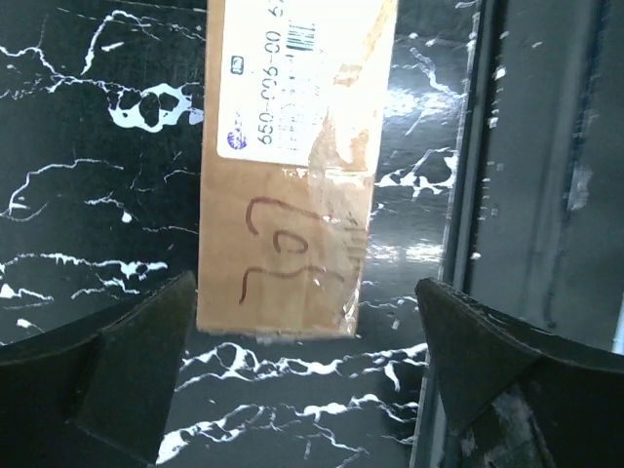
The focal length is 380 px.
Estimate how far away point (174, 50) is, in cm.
20.2
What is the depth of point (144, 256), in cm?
22.5
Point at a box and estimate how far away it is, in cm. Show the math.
Pixel: (297, 70)
Endpoints: (202, 162), (374, 169)
Span in the image = sqrt((374 - 202)^2 + (169 - 162)^2) = 172 px
Physical span ≈ 6.9 cm
Distance from the camera = focal length * physical span / span in the image = 380 * 6.9 / 172 = 15.2 cm
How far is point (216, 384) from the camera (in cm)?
25.0
